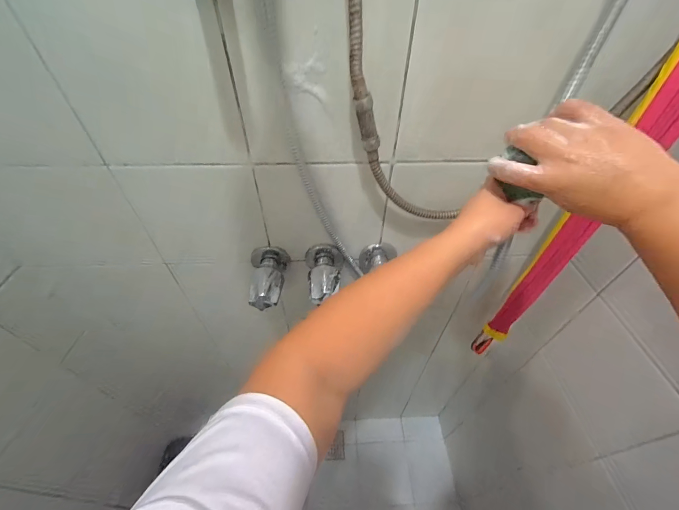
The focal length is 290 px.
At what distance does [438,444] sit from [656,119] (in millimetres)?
1275

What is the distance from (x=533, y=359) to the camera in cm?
67.2

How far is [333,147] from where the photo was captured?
393mm

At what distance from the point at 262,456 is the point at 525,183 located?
1.014 ft

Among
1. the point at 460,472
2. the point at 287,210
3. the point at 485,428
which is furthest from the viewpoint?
the point at 460,472

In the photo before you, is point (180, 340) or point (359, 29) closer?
point (359, 29)

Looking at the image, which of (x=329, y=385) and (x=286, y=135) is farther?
(x=286, y=135)

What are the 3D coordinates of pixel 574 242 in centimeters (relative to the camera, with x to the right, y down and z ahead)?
(36.9, -2.0, 45.7)

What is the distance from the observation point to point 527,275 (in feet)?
1.78

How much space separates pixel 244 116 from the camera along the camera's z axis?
363mm

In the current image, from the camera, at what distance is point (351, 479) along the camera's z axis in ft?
3.81

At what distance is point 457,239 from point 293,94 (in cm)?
25.1

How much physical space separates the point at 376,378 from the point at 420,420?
0.25 metres

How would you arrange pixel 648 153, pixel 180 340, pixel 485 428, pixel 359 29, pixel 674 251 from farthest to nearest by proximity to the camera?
pixel 485 428 → pixel 180 340 → pixel 359 29 → pixel 648 153 → pixel 674 251

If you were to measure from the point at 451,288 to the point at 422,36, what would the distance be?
3.494ft

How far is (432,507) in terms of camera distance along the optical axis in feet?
3.66

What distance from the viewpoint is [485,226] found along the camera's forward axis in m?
0.30

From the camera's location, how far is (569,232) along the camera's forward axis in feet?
1.49

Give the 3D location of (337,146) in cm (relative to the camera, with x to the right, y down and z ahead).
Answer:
(-0.2, -14.7, 39.3)

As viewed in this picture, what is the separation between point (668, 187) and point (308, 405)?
1.083 ft

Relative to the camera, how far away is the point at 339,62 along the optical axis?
0.33m

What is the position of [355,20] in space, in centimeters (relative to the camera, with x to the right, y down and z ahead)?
(1.6, -22.4, 27.9)

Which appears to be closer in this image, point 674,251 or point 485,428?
point 674,251
